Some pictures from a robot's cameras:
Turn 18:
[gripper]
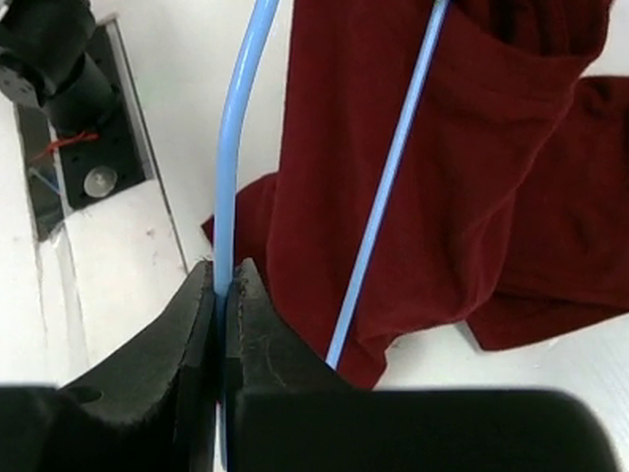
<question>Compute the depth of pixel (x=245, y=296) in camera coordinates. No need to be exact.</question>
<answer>About 12 cm from the camera.</answer>
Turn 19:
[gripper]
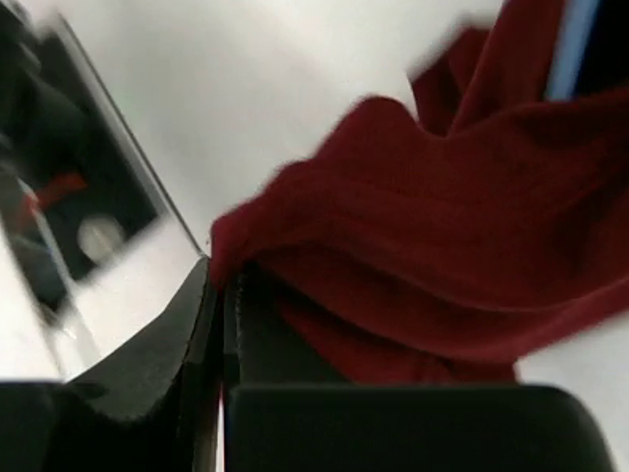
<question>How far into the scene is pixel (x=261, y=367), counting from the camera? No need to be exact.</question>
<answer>Its depth is about 8 cm.</answer>
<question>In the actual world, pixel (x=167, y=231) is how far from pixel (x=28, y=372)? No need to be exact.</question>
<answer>About 13 cm apart.</answer>
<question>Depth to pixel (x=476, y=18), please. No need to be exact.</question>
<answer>I'd say 34 cm.</answer>
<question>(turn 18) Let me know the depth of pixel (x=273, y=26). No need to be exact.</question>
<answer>That's 56 cm.</answer>
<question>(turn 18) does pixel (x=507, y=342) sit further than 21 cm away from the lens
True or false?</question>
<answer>true</answer>
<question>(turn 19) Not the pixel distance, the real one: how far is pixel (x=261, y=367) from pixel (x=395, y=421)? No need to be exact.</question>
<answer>Somewhere around 5 cm.</answer>
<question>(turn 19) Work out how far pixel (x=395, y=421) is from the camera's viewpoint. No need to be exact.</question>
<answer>About 3 cm.</answer>
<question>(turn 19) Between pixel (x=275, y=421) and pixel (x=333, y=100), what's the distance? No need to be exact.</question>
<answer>Somewhere around 34 cm.</answer>
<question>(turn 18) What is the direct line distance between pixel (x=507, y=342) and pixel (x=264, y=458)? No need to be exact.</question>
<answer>39 cm or so.</answer>
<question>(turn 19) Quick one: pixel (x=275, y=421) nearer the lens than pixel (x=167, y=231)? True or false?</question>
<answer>true</answer>
